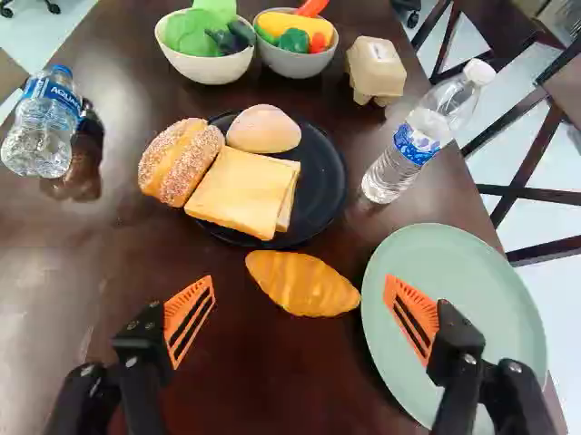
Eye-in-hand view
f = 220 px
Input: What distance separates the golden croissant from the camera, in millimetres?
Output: The estimated depth of the golden croissant from the camera is 234mm.
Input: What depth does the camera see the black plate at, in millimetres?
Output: Along the camera's viewing axis, the black plate is 318mm out.
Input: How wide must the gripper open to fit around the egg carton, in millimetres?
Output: To fit around the egg carton, the fingers should spread 110mm.
